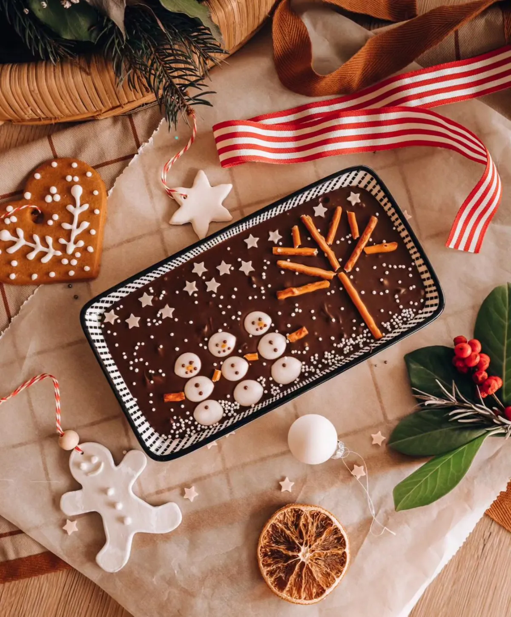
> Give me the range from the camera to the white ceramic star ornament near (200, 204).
54.9 cm
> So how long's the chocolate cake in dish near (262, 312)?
21.7 cm
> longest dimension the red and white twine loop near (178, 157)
5.7 cm
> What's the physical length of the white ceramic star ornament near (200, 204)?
4.8 cm
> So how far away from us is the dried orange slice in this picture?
52.4 cm
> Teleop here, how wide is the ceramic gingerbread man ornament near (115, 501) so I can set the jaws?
6.8 cm
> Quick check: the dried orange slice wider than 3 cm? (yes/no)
Yes
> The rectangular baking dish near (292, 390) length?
21.7 cm
